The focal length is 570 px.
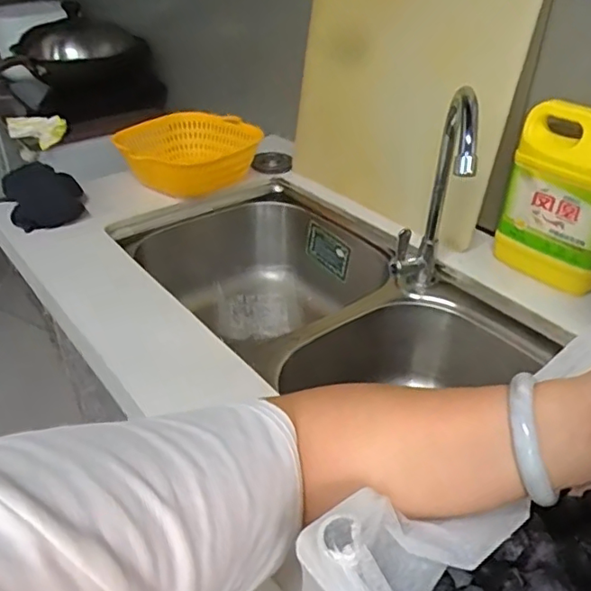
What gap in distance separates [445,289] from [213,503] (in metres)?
0.67

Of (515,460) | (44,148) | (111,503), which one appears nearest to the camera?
(111,503)

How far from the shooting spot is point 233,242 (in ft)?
3.73

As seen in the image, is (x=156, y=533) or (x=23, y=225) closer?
(x=156, y=533)

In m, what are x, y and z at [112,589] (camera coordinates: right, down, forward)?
(-0.063, 0.100, 0.195)

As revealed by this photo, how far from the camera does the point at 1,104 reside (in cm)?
191.8

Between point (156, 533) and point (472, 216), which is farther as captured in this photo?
point (472, 216)

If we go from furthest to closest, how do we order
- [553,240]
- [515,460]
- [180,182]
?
[180,182] → [553,240] → [515,460]

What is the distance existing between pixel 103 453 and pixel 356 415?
6.43 inches

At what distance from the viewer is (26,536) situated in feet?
0.58

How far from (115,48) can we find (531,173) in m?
1.82

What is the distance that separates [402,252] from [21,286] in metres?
1.60

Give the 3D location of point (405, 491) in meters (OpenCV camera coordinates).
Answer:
(0.061, 0.109, 0.318)

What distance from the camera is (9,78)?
1895 millimetres

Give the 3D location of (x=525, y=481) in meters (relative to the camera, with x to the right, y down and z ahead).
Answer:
(0.124, 0.101, 0.309)

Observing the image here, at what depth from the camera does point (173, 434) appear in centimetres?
27.5

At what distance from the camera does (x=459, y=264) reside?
0.86 meters

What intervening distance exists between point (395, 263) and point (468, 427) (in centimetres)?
51.7

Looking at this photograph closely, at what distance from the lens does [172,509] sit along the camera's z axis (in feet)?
0.76

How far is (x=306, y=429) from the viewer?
0.35 metres

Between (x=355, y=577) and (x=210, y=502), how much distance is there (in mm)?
74

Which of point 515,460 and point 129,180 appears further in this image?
point 129,180

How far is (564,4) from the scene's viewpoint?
2.364 feet
